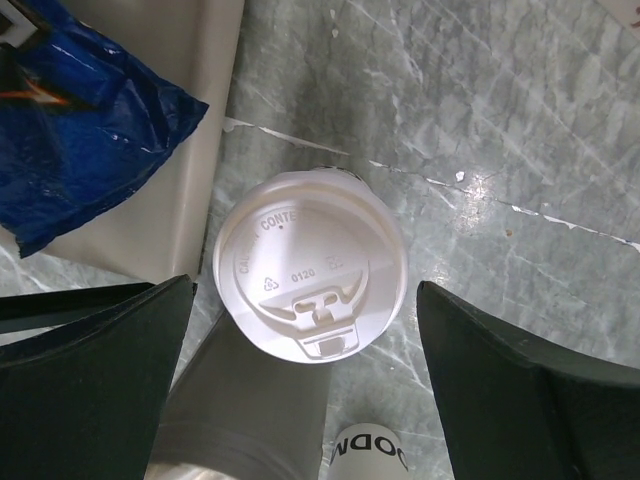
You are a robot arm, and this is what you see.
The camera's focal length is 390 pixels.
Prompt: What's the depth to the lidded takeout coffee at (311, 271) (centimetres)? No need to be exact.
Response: 17 cm

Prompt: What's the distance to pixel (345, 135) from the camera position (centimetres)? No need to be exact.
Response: 26 cm

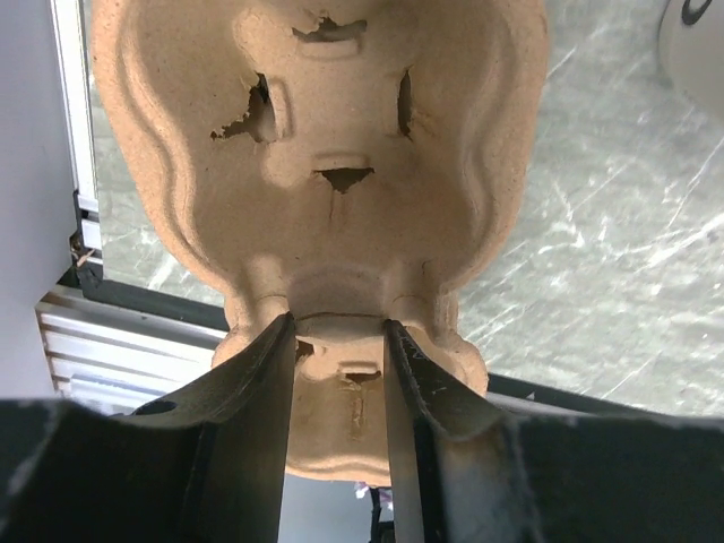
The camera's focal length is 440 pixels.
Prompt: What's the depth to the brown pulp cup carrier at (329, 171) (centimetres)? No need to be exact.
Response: 16 cm

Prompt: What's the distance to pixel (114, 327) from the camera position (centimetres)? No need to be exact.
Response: 31 cm

